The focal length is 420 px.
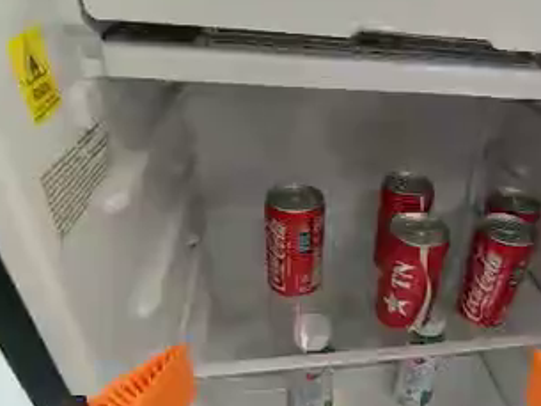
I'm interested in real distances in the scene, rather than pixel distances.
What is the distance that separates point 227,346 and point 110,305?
36.6cm

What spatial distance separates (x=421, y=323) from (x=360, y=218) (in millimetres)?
231

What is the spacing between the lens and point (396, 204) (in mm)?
417

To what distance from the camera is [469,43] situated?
24.6 centimetres

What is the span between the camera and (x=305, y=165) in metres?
0.56

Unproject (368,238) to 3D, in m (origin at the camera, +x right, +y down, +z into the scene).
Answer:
(0.140, 0.051, 0.597)

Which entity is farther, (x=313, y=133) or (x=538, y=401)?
(x=313, y=133)

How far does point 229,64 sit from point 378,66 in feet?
0.26

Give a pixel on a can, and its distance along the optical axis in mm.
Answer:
[403, 195], 413 mm

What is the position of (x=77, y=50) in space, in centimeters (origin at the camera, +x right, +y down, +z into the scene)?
(-8.9, -7.1, 24.0)

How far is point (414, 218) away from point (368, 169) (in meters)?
0.20

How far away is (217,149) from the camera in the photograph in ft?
1.80

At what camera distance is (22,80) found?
0.20 m

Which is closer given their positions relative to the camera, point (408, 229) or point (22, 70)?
point (22, 70)

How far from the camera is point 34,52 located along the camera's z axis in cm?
20.6

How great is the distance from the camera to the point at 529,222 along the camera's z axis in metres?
0.38

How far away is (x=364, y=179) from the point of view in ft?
1.86
